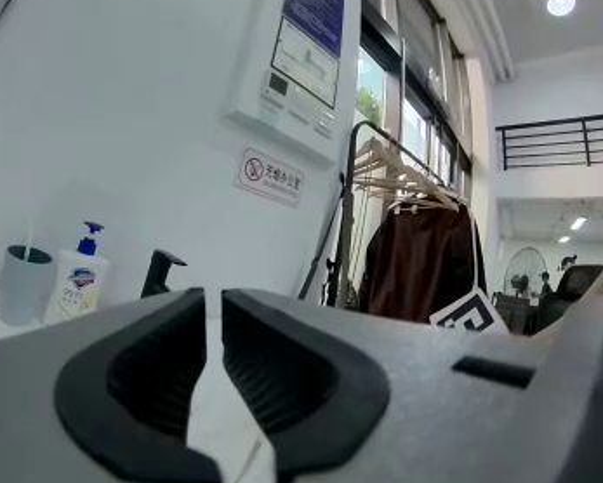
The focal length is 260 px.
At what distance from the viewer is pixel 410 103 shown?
2.310m

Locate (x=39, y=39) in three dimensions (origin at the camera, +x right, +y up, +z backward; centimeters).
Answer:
(-50.2, 38.3, -23.7)

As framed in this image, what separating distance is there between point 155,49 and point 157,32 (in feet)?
0.164

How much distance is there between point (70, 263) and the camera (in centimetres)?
32.8

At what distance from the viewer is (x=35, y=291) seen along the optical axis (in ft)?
0.942

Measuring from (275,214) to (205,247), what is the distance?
0.246m

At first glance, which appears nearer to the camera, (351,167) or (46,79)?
(46,79)

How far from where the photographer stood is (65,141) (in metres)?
0.349

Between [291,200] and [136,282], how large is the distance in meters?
0.515

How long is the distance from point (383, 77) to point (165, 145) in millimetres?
2117

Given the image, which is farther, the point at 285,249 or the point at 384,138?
the point at 384,138

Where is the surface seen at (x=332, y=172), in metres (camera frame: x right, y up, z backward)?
(0.116, 0.235, -0.932)

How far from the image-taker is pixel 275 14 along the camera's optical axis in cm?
62.6

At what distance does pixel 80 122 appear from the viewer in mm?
362

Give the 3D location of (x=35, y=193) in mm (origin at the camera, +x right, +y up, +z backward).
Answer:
(-500, 59, -333)

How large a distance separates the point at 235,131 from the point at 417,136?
7.675ft

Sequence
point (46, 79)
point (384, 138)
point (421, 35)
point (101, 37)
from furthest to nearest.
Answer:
point (421, 35) > point (384, 138) > point (101, 37) > point (46, 79)

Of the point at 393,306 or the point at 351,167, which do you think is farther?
the point at 393,306

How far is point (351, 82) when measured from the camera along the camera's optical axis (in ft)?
3.087

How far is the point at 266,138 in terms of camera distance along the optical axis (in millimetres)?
727

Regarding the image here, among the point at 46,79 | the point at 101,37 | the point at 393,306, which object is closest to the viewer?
the point at 46,79

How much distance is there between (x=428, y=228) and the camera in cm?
140.1

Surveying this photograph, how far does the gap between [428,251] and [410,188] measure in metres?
0.365
